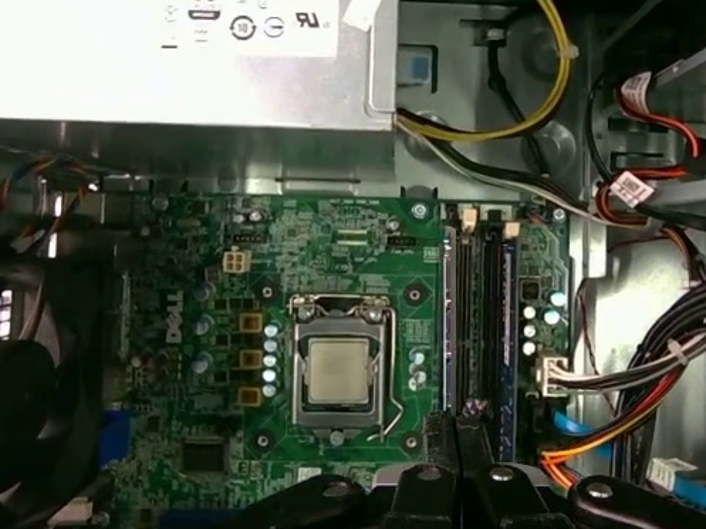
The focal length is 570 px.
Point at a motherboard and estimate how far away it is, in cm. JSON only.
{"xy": [297, 332], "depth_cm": 28.2}
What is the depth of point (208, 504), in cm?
28.1
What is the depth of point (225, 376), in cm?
28.5
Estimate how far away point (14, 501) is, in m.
0.189
